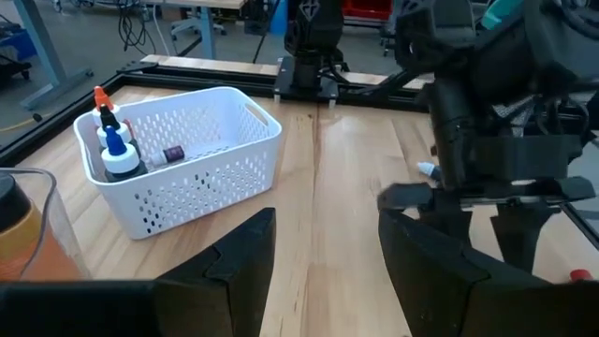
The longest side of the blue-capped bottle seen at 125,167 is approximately five centimetres.
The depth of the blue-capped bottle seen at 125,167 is twenty-six centimetres.
